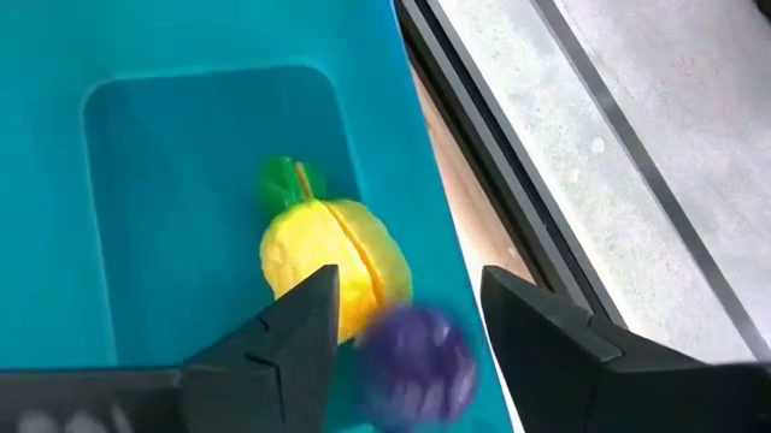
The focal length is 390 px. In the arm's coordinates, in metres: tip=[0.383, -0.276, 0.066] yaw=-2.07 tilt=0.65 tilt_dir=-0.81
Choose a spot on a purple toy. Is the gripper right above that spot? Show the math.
Purple toy: pixel (418, 373)
Going straight down, the gripper lands at: (404, 285)
Offset right in the image ~ -0.002 m
Offset up in the image ~ -0.023 m
Image right, in the arm's axes = (cos(yaw), sin(yaw)) = (cos(-2.07), sin(-2.07)) = (-0.479, -0.878)
Image up, in the arm's axes = (-sin(yaw), cos(yaw)) = (0.878, -0.479)
Move = offset right * image right + offset up * image up = -0.002 * (-0.479, -0.878) + (-0.023) * (0.878, -0.479) = (-0.019, 0.013) m
Goal = tip + move = (0.383, -0.276) + (-0.019, 0.013) = (0.364, -0.263) m
Length of the move = sqrt((-0.019)**2 + 0.013**2) = 0.023 m
Lined up (within 0.02 m)? 0.023 >= 0.02, so no
